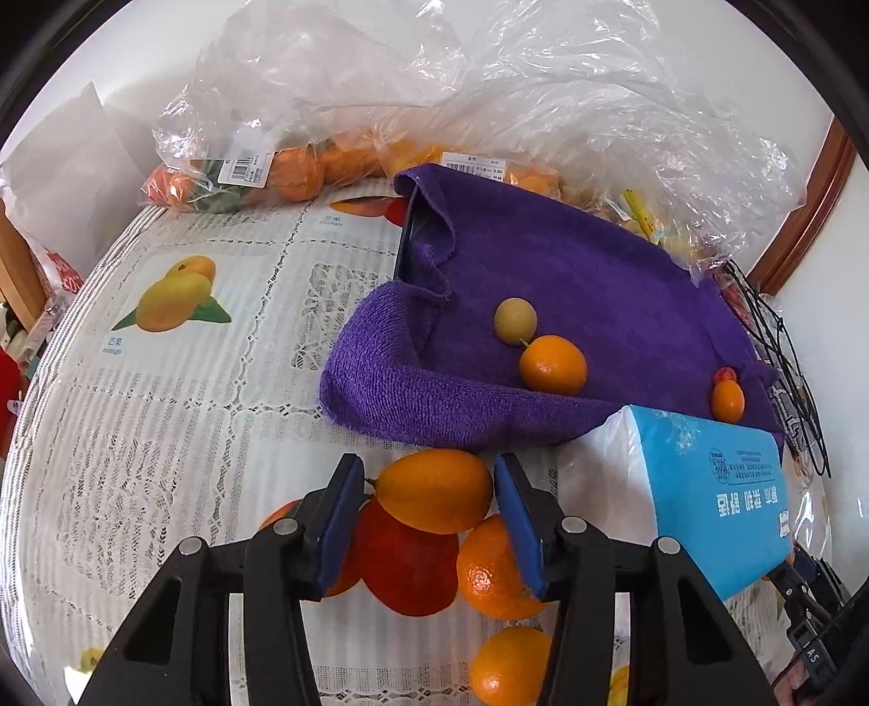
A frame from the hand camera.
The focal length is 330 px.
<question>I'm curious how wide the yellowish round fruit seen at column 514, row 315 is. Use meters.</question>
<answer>0.023 m</answer>
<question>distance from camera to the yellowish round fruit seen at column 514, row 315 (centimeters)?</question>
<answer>16.6 cm</answer>
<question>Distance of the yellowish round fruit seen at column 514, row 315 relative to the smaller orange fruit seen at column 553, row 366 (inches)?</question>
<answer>1.4 in</answer>
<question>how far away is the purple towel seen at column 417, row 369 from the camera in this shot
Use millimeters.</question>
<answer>118 mm</answer>
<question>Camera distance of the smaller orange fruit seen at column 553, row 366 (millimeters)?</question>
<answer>145 mm</answer>
